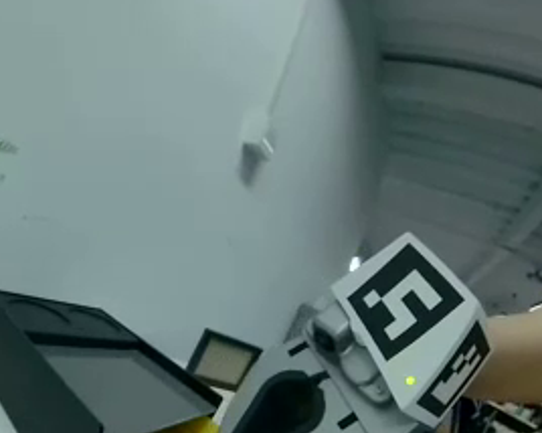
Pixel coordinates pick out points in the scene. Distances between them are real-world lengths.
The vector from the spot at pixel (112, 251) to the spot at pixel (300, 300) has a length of 124.4 centimeters.
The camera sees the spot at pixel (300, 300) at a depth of 160.1 centimeters.
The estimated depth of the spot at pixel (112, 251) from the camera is 49.5 centimeters.
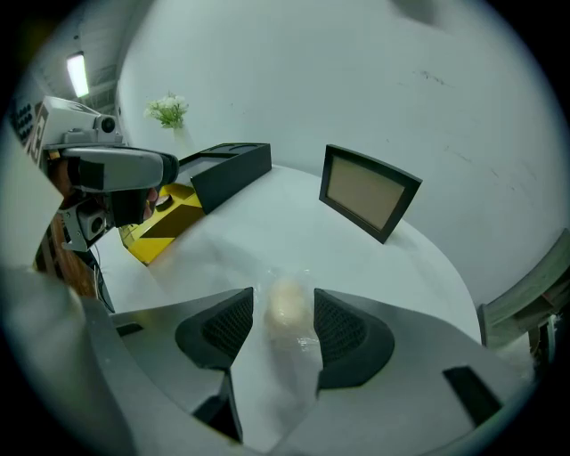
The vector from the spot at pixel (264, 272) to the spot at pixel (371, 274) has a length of 14.2 centimeters.
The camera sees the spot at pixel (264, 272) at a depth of 16.4 centimeters.
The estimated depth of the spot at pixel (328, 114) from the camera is 28.2 centimeters.
